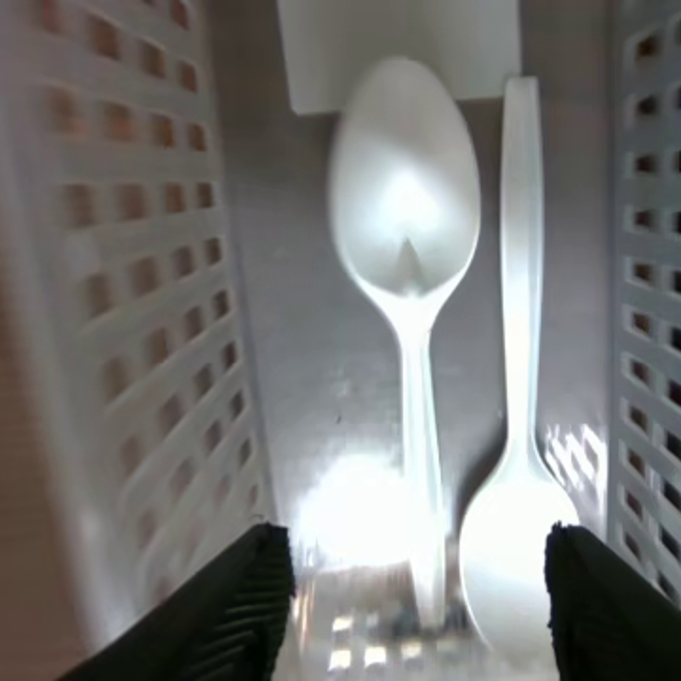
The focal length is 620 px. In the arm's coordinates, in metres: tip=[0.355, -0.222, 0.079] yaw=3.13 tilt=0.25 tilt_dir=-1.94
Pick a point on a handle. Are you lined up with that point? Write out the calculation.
Handle: at (420, 451)
Where the gripper would land: (383, 389)
Error right in the picture ≈ 0.011 m
Error up in the picture ≈ -0.019 m
Picture right, in the arm's axes = (cos(yaw), sin(yaw)) = (cos(3.13), sin(3.13)) = (-1.000, 0.012)
Picture up, in the arm's axes = (-sin(yaw), cos(yaw)) = (-0.012, -1.000)
Move = error right × picture right + error up × picture up = 0.011 × (-1.000, 0.012) + (-0.019) × (-0.012, -1.000) = (-0.011, 0.019) m
Target = tip + move = (0.355, -0.222) + (-0.011, 0.019) = (0.344, -0.203) m
Length of the move = √((-0.011)² + 0.019²) = 0.022 m
Lined up (within 0.02 m)? 0.022 ≥ 0.02, so no
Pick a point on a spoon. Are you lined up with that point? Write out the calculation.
Spoon: at (403, 169)
Where the gripper would land: (383, 389)
Error right in the picture ≈ 0.005 m
Error up in the picture ≈ 0.062 m
Picture right, in the arm's axes = (cos(yaw), sin(yaw)) = (cos(3.13), sin(3.13)) = (-1.000, 0.012)
Picture up, in the arm's axes = (-sin(yaw), cos(yaw)) = (-0.012, -1.000)
Move = error right × picture right + error up × picture up = 0.005 × (-1.000, 0.012) + 0.062 × (-0.012, -1.000) = (-0.006, -0.062) m
Target = tip + move = (0.355, -0.222) + (-0.006, -0.062) = (0.349, -0.284) m
Length of the move = √((-0.006)² + (-0.062)²) = 0.062 m
Lined up (within 0.02 m)? 0.062 ≥ 0.02, so no
